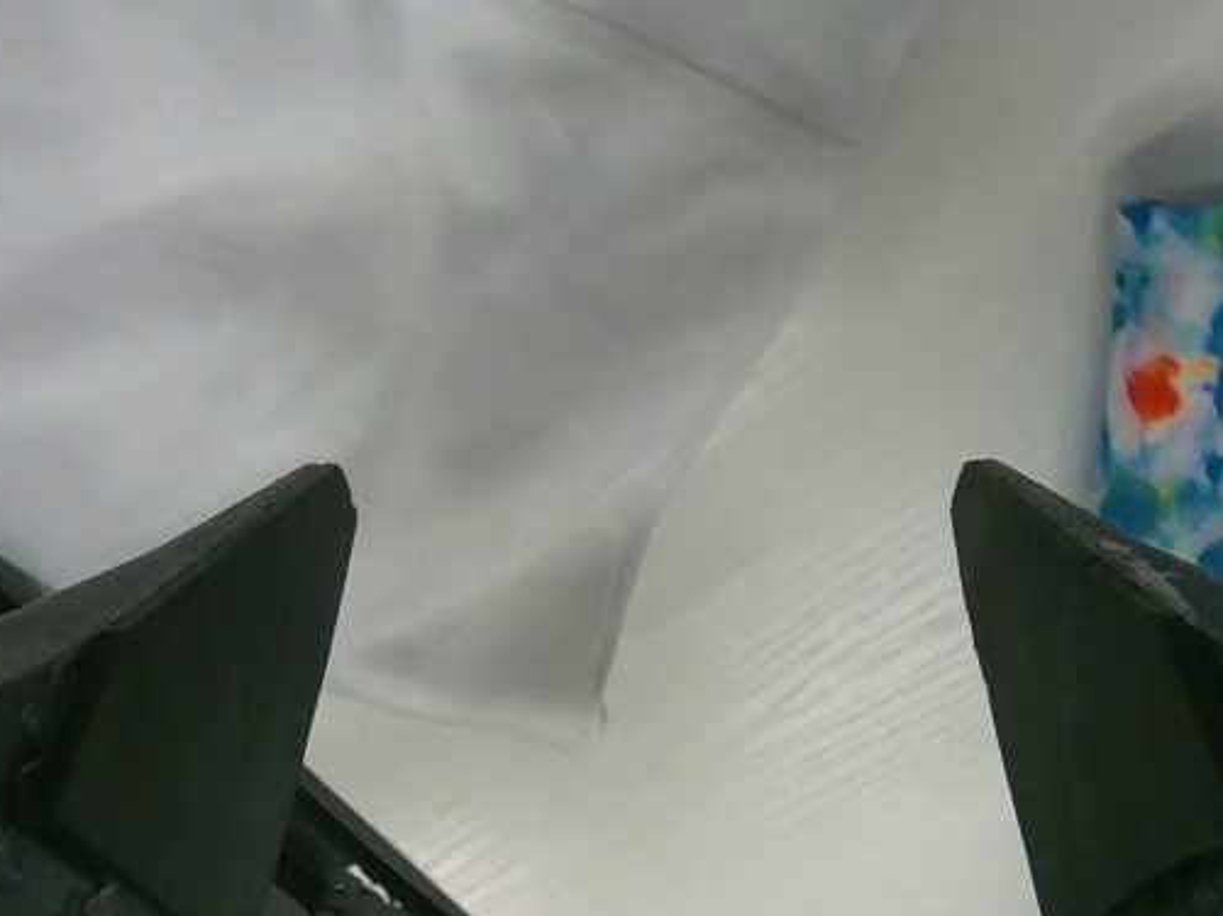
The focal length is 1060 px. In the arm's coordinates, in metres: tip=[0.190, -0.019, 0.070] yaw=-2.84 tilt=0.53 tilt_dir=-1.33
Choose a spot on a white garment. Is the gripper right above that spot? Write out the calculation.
White garment: pixel (223, 133)
Going straight down, the gripper lands at: (641, 334)
Gap right in the picture ≈ -0.076 m
Gap up in the picture ≈ 0.041 m
Picture right, in the arm's axes = (cos(yaw), sin(yaw)) = (cos(-2.84), sin(-2.84)) = (-0.955, -0.297)
Picture up, in the arm's axes = (-sin(yaw), cos(yaw)) = (0.297, -0.955)
Move = gap right × picture right + gap up × picture up = -0.076 × (-0.955, -0.297) + 0.041 × (0.297, -0.955) = (0.085, -0.017) m
New position = tip + move = (0.190, -0.019) + (0.085, -0.017) = (0.275, -0.036) m
Distance to move = √(0.085² + (-0.017)²) = 0.087 m
Lined up (within 0.02 m)? 0.087 ≥ 0.02, so no
